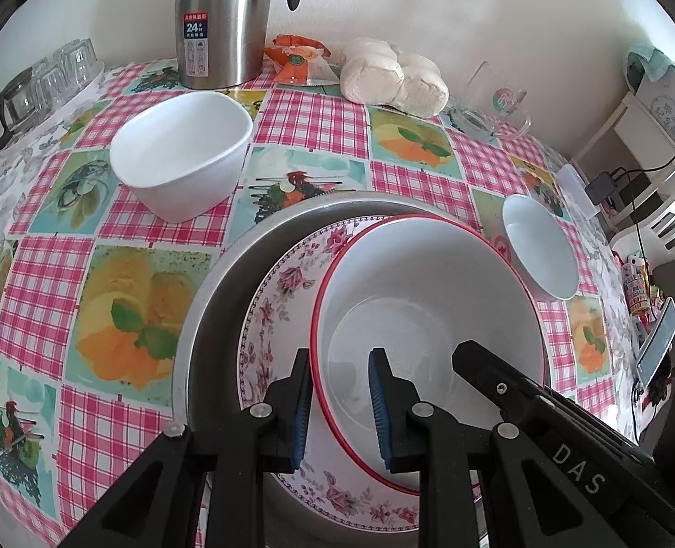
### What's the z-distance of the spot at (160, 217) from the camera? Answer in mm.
197

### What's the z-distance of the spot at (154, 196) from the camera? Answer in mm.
158

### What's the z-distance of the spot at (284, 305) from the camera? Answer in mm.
150

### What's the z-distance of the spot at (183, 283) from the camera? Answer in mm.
188

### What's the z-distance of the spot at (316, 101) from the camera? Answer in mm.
316

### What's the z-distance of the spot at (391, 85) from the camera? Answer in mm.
306

